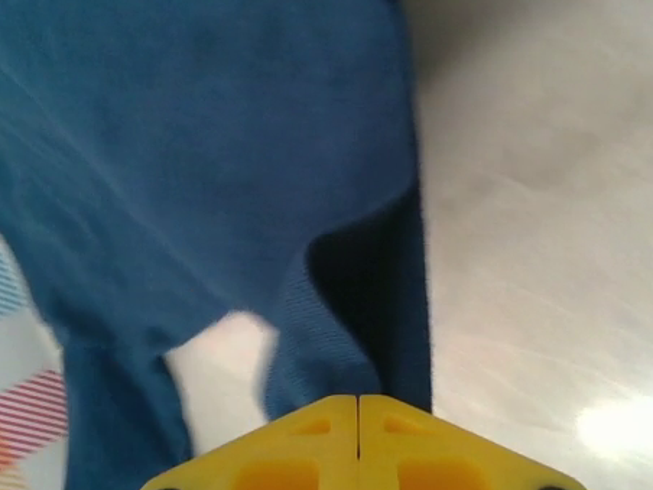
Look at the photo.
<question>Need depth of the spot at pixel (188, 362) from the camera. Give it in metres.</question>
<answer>Around 0.406 m</answer>
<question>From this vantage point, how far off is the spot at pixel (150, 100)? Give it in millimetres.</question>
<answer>Around 224 mm</answer>
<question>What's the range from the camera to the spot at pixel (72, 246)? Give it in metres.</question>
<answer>Around 0.419 m</answer>
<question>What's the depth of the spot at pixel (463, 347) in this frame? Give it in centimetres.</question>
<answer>Around 20.8 cm</answer>
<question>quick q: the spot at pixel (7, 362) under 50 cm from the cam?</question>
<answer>No</answer>
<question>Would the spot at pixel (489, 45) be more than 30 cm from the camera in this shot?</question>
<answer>No</answer>
